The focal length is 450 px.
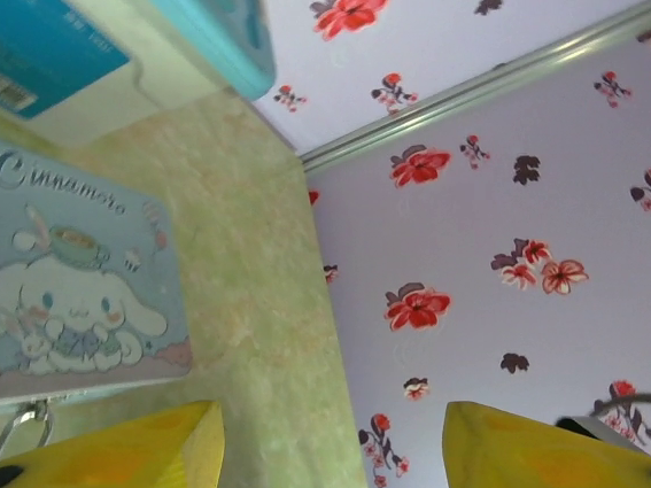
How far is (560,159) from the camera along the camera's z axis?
781 millimetres

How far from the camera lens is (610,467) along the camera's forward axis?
6.4 cm

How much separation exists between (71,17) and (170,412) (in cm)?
25.5

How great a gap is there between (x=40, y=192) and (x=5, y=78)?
0.102 meters

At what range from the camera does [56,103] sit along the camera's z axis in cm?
30.8

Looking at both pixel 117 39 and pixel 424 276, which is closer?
pixel 117 39

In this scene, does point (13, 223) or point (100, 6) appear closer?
point (13, 223)

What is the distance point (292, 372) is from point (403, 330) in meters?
0.288

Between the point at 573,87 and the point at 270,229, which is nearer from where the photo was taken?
the point at 270,229

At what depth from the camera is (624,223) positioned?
71.4 centimetres

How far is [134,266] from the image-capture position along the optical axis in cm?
28.4

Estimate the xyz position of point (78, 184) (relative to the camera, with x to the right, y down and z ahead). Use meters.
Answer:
(-0.145, -0.035, 0.264)

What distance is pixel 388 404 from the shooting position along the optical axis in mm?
775

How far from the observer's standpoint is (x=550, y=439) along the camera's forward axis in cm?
7.2

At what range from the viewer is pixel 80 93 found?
0.995 feet

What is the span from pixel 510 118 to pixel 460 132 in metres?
0.090

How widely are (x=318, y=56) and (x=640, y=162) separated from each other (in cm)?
55.1

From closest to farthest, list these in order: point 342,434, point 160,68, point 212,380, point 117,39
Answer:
point 117,39, point 160,68, point 212,380, point 342,434

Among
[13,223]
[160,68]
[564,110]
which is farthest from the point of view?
[564,110]

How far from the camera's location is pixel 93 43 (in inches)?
10.53

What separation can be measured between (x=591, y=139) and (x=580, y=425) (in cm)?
71.9

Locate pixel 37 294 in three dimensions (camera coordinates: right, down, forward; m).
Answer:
(-0.141, 0.025, 0.218)

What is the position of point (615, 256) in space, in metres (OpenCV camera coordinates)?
(0.460, 0.020, 0.706)
